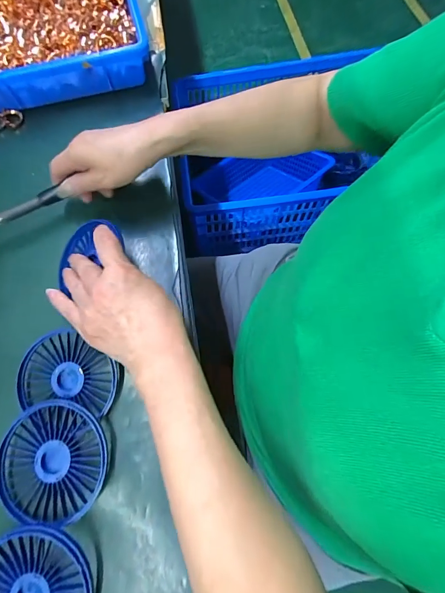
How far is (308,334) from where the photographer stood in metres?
0.277

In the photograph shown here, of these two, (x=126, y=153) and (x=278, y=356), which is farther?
(x=278, y=356)

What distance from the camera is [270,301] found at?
13.48 inches

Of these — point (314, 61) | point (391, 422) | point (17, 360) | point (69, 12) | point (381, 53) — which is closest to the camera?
point (391, 422)

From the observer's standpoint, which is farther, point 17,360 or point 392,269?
point 17,360

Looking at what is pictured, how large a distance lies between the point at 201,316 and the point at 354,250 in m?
0.372

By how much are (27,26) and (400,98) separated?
0.499m

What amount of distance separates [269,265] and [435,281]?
0.336 meters

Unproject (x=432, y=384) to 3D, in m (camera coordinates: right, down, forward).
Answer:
(0.103, 0.040, 0.188)

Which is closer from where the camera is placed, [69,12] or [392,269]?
[392,269]

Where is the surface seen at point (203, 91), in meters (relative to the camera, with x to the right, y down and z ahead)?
(-0.057, -0.594, 0.864)

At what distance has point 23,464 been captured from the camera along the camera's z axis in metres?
0.282

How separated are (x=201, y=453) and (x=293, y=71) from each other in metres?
1.033

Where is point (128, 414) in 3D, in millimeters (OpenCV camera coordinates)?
(-86, 98, 306)

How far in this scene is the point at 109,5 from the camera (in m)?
0.413

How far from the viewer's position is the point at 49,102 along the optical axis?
38.9 centimetres

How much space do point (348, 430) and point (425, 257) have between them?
0.115 meters

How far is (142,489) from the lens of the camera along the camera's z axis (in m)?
0.288

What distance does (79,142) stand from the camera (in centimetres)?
28.8

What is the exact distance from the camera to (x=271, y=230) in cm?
90.5

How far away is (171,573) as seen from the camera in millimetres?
282

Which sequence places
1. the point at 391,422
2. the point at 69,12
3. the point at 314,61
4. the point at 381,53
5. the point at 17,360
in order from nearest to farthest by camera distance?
the point at 391,422 < the point at 381,53 < the point at 17,360 < the point at 69,12 < the point at 314,61

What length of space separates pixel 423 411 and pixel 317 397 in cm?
7.9
